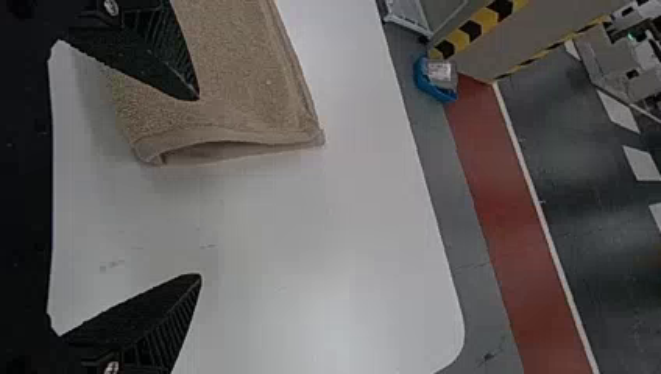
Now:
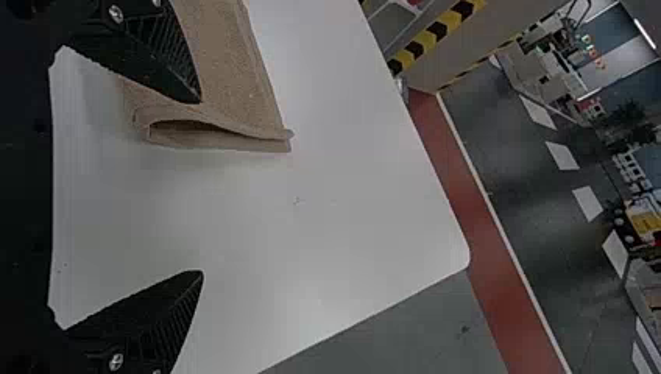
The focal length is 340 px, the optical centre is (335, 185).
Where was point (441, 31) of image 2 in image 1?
[506, 10]
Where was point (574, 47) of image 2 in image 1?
out of view
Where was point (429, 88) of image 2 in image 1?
[485, 76]
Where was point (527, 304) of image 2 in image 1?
[571, 333]
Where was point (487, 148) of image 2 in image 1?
[547, 149]
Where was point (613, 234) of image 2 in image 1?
out of view
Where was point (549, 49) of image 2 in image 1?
[645, 37]
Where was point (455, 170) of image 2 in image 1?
[504, 171]
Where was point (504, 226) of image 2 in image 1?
[555, 240]
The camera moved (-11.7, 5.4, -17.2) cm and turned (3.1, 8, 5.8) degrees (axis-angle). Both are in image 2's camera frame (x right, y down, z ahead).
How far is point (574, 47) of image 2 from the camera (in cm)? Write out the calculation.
Match in image 1: out of view, so can't triangulate
Depth by eye ≈ 805.3 cm
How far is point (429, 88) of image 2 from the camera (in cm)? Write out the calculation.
Match in image 1: (485, 76)
Lens distortion: small
Without the rotation = (485, 76) rotated by (-3.1, -8, -5.8) degrees = (420, 89)
Parallax in x = 420 − 429 = -9 px, too small to triangulate
Depth by eye ≈ 294.2 cm
